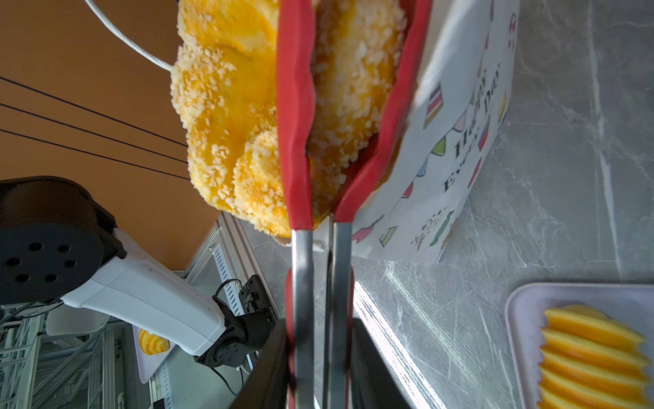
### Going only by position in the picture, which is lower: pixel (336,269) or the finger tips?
the finger tips

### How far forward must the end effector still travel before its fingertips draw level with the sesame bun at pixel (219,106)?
4cm

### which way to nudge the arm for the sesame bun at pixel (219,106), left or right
left

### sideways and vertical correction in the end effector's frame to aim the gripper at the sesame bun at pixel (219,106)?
left: 4cm, up: 8cm

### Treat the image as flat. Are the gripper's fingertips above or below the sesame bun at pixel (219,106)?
below

